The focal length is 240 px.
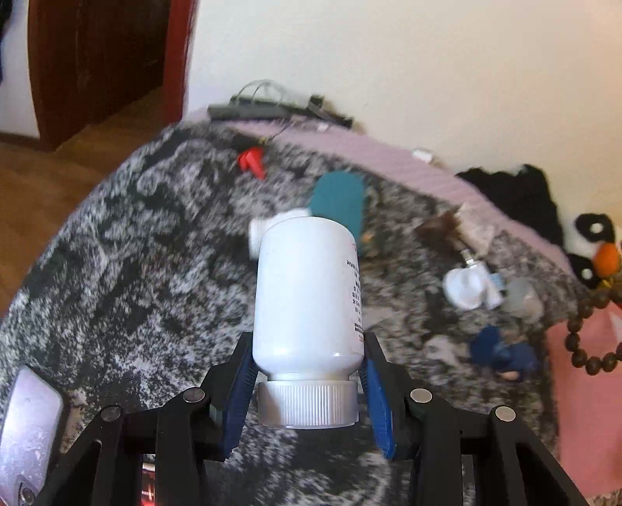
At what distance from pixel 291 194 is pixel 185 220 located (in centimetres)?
14.2

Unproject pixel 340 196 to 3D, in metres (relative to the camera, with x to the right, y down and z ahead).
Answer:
(0.041, -0.074, 0.305)

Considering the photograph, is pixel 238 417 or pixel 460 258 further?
pixel 460 258

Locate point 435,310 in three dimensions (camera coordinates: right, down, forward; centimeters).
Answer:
(15.8, 6.5, 28.5)

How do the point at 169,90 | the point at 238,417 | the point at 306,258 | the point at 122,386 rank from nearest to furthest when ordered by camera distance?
the point at 238,417, the point at 306,258, the point at 122,386, the point at 169,90

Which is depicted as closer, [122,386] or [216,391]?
[216,391]

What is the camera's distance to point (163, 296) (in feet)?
0.750

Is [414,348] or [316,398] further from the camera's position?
[414,348]

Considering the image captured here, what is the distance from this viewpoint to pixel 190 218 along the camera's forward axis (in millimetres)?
283

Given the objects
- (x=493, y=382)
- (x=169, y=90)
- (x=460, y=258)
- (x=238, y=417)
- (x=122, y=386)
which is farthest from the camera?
(x=169, y=90)

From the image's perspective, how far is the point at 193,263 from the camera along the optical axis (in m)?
0.254

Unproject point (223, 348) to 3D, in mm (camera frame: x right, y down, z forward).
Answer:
(-76, 82, 215)

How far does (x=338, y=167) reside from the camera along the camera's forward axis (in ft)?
1.286

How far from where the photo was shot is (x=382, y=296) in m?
0.281

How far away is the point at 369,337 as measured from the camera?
0.355ft

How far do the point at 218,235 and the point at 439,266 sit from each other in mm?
291

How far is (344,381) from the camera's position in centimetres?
9.1

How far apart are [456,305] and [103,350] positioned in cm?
41.4

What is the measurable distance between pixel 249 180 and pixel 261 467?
33.4cm

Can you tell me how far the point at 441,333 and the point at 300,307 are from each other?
24.6 cm

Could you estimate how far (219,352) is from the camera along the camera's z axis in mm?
213

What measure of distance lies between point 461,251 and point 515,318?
144 mm

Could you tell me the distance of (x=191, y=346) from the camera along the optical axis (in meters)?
0.210
